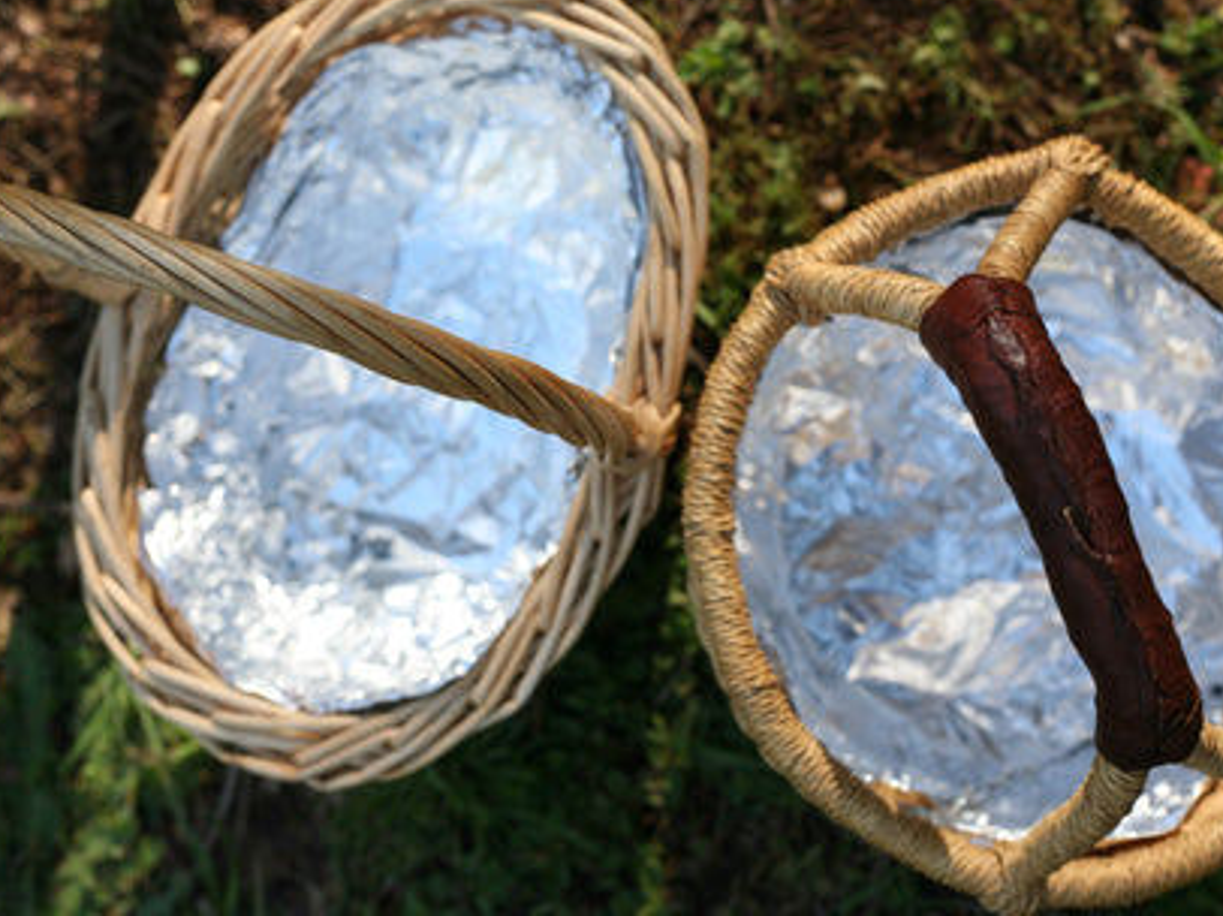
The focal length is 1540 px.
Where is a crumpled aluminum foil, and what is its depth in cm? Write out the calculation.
Location: (372, 462)
Edge pixels: (269, 697), (528, 34)
Size in pixels = sqrt((528 - 269)^2 + (697 - 34)^2) = 712 px
True size ≈ 30.7 cm
Depth = focal length * true size / size in pixels = 1540 * 30.7 / 712 = 66.4 cm
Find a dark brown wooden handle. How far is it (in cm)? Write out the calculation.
Location: (1070, 516)
Edge pixels: (968, 281), (1173, 757)
Size in pixels = sqrt((1173 - 968)^2 + (757 - 281)^2) = 518 px
True size ≈ 14.6 cm
Depth = focal length * true size / size in pixels = 1540 * 14.6 / 518 = 43.4 cm
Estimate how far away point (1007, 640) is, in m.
0.623
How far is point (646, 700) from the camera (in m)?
0.697
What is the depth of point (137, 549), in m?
0.636
